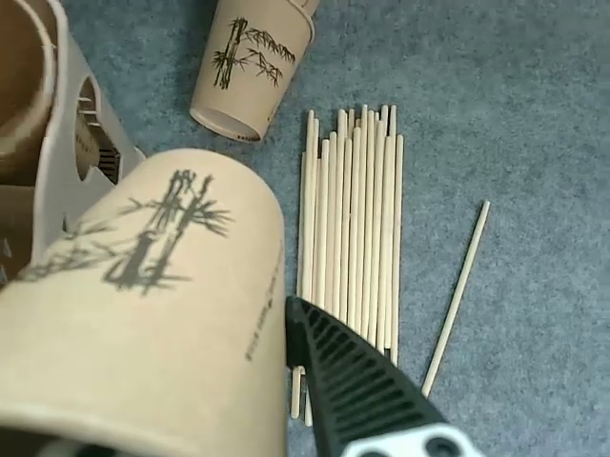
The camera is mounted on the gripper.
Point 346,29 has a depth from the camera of 36.7 centimetres.
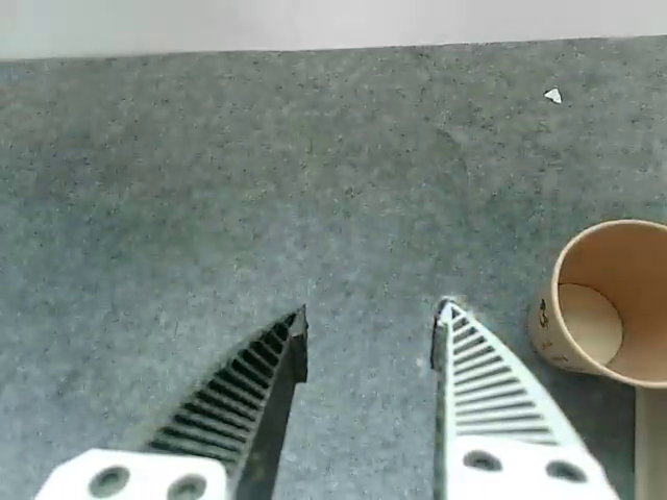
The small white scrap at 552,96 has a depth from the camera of 32.6 centimetres.
